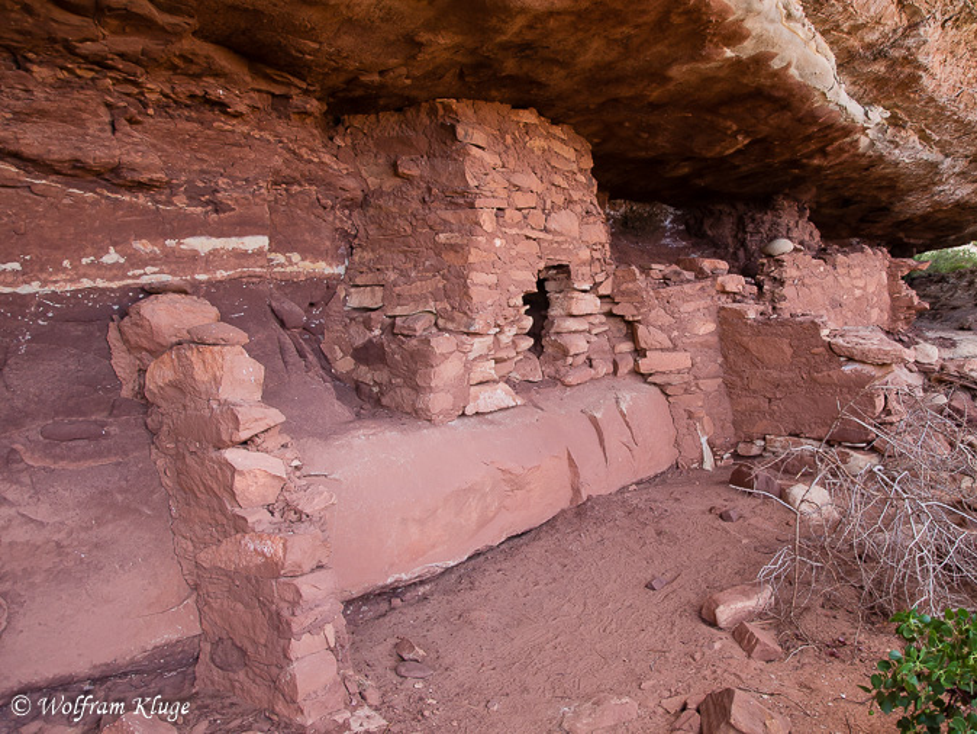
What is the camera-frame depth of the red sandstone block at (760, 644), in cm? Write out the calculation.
Edges: (742, 622), (776, 661)
Actual size across the line of sight ≈ 18.1 cm
Apparent size = √((776 − 742)² + (661 − 622)²) = 52 px
Focal length ≈ 650 px
Depth = focal length × actual size ÷ apparent size = 650 × 18.1 ÷ 52 = 226.3 cm
